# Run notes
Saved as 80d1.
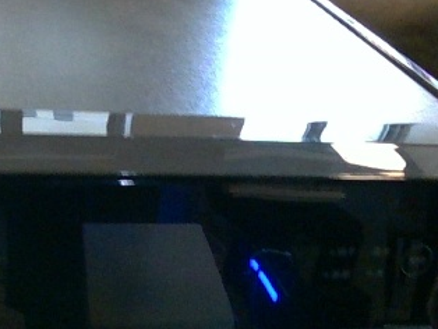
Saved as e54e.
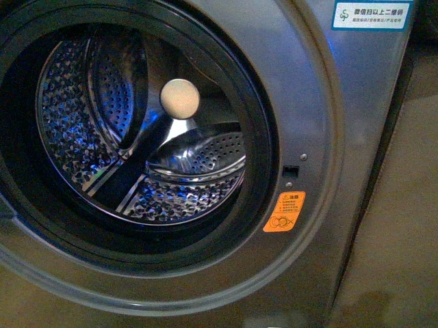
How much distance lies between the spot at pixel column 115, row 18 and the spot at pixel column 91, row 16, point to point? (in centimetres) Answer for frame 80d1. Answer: roughly 1.7 cm
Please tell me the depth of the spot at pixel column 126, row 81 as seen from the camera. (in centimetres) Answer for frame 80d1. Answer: roughly 30.4 cm
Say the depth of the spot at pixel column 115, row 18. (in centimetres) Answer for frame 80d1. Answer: roughly 39.4 cm
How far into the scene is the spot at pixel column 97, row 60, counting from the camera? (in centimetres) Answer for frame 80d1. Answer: roughly 32.1 cm
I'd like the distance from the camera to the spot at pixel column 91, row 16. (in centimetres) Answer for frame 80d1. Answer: roughly 39.0 cm
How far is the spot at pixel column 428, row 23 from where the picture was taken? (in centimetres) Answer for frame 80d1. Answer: roughly 64.7 cm
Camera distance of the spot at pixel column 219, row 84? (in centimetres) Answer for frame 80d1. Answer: roughly 32.5 cm
